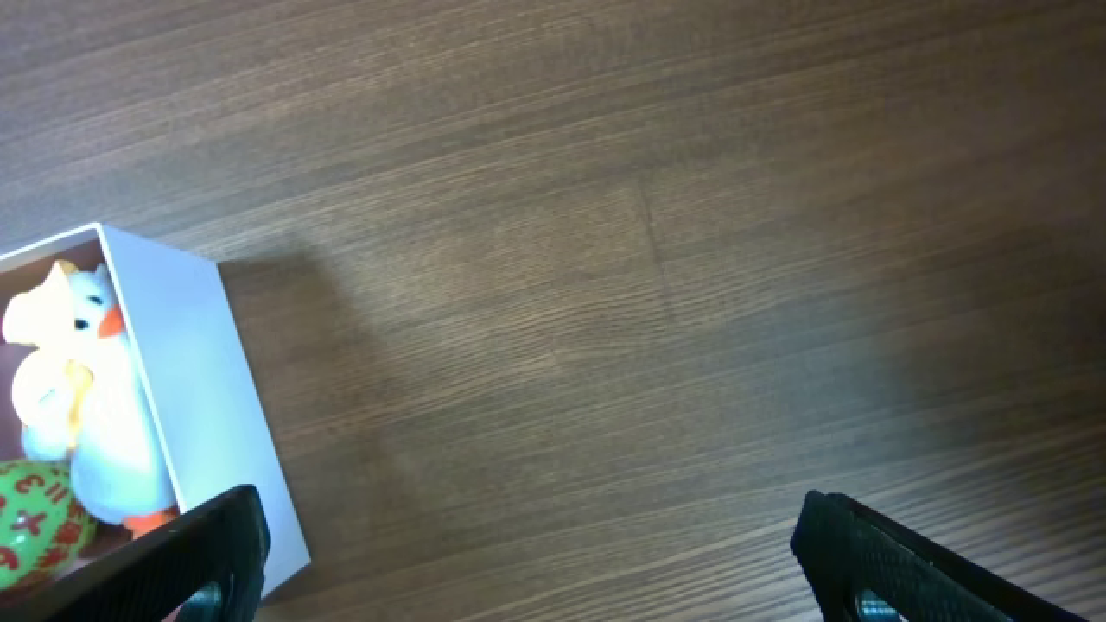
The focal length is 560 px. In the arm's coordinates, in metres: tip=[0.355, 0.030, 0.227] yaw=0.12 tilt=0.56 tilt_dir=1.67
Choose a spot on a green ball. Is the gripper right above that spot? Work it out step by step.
Green ball: at (47, 526)
Going straight down, the gripper lands at: (544, 423)
Gap right in the image ≈ -0.251 m
Gap up in the image ≈ -0.050 m
Image right, in the arm's axes = (cos(yaw), sin(yaw)) = (cos(0.12), sin(0.12)) = (0.993, 0.120)
Image up, in the arm's axes = (-sin(yaw), cos(yaw)) = (-0.120, 0.993)
Move = gap right × image right + gap up × image up = -0.251 × (0.993, 0.120) + (-0.050) × (-0.120, 0.993) = (-0.243, -0.080) m
Target = tip + move = (0.355, 0.030) + (-0.243, -0.080) = (0.112, -0.050) m
Distance to move = √((-0.243)² + (-0.080)²) = 0.256 m
Lined up (within 0.02 m)? 0.256 ≥ 0.02, so no
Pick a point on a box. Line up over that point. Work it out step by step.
Box: at (197, 380)
Going straight down, the gripper lands at: (544, 423)
Gap right in the image ≈ -0.174 m
Gap up in the image ≈ 0.023 m
Image right, in the arm's axes = (cos(yaw), sin(yaw)) = (cos(0.12), sin(0.12)) = (0.993, 0.120)
Image up, in the arm's axes = (-sin(yaw), cos(yaw)) = (-0.120, 0.993)
Move = gap right × image right + gap up × image up = -0.174 × (0.993, 0.120) + 0.023 × (-0.120, 0.993) = (-0.176, 0.002) m
Target = tip + move = (0.355, 0.030) + (-0.176, 0.002) = (0.179, 0.032) m
Distance to move = √((-0.176)² + 0.002²) = 0.176 m
Lined up before moving (within 0.02 m)? 0.176 ≥ 0.02, so no
